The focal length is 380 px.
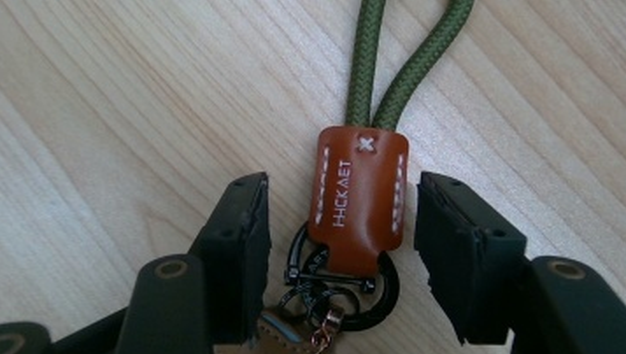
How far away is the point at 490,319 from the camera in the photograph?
72 mm

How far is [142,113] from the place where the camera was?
0.382ft

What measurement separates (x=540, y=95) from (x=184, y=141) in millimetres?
110

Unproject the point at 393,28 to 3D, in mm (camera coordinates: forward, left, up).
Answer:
(118, -25, 46)

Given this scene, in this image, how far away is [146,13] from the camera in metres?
0.118

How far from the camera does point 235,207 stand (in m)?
0.078

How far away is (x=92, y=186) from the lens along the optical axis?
11.5cm

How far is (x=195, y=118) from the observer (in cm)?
11.6

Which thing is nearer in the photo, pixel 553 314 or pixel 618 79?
pixel 553 314

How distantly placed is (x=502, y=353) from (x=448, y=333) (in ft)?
0.056

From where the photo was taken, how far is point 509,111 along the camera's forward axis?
0.117 metres

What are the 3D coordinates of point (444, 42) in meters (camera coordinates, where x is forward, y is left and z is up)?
(0.112, -0.038, 0.039)

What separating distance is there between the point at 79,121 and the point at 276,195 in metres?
0.065

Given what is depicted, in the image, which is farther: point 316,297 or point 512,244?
point 316,297

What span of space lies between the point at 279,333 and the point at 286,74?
7.7 cm

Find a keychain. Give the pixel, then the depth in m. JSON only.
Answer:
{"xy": [362, 172], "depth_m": 0.102}

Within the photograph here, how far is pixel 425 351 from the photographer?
11.3 centimetres

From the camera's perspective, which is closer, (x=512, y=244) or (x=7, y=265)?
(x=512, y=244)

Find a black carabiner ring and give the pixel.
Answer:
(353, 290)
